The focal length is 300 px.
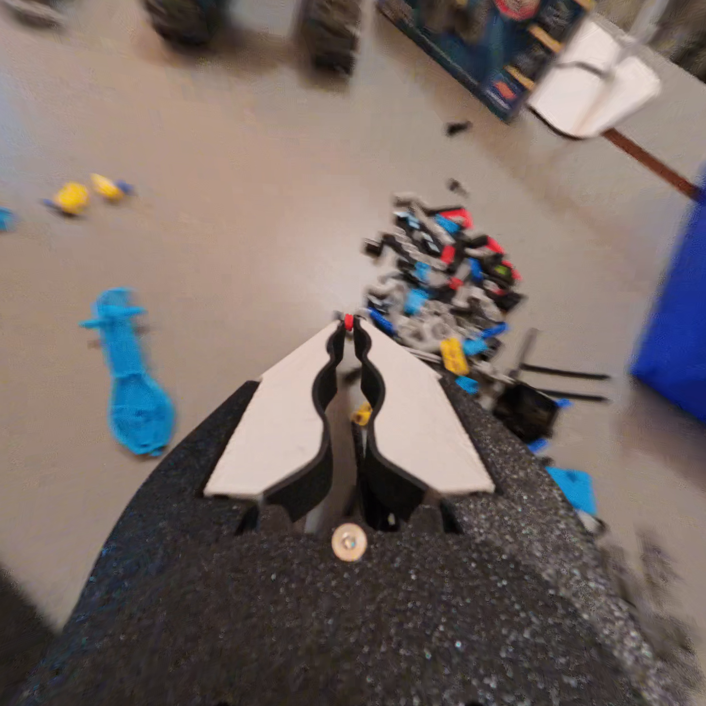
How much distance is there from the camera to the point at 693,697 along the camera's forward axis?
0.15 meters

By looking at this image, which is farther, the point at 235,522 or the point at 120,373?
the point at 120,373

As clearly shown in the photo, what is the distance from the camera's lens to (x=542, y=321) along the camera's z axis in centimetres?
20.8

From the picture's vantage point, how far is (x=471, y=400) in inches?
3.43

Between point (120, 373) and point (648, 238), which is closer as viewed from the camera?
point (120, 373)

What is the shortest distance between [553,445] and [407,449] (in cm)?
15.9

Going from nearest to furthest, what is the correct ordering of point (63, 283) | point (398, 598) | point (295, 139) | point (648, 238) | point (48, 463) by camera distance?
point (398, 598) → point (48, 463) → point (63, 283) → point (295, 139) → point (648, 238)

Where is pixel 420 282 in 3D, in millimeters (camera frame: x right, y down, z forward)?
(45, -47, 195)

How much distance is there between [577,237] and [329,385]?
9.86 inches

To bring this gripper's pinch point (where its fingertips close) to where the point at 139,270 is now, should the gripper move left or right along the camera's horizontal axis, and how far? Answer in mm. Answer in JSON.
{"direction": "left", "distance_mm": 127}

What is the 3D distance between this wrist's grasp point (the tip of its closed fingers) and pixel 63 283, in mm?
168

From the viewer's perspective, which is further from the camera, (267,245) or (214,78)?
(214,78)

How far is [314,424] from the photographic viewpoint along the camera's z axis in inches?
3.13

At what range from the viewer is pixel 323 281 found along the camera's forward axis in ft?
0.64

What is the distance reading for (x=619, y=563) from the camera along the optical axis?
0.16 meters

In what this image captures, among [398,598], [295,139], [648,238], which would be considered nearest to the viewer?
[398,598]

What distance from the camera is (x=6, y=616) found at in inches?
4.70

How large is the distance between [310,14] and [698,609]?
452mm

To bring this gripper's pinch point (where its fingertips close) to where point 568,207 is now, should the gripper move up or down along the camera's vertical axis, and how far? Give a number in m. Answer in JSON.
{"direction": "up", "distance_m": 0.105}

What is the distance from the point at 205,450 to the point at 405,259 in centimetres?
17.1

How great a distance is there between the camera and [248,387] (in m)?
0.09

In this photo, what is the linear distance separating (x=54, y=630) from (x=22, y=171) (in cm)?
25.2

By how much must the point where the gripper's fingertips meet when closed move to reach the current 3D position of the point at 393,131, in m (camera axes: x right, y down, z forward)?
(0.034, -0.165, 0.089)

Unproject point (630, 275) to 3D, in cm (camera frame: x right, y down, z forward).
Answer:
(21.7, -6.1, 23.1)

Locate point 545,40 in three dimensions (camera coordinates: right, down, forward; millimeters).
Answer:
(143, -232, 220)

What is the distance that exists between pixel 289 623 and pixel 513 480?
0.168ft

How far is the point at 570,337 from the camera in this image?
207 millimetres
